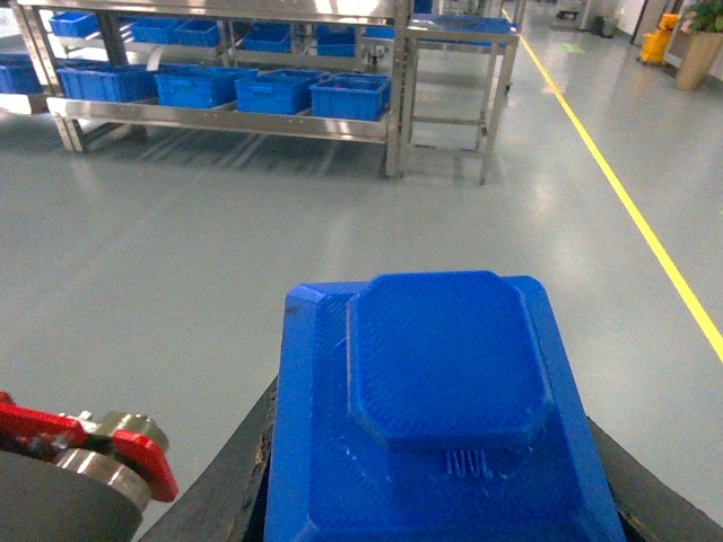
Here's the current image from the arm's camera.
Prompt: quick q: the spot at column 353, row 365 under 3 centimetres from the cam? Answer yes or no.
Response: No.

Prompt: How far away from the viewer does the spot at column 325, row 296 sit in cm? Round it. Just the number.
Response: 8

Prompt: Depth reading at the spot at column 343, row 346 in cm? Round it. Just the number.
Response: 7

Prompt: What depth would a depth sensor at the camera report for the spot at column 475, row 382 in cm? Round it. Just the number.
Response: 6

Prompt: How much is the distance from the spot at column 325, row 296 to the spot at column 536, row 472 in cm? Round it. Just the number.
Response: 4

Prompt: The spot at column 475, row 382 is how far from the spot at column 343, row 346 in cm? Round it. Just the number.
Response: 2

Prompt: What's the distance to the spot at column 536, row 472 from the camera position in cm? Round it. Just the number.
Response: 6

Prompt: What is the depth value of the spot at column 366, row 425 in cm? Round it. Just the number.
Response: 6

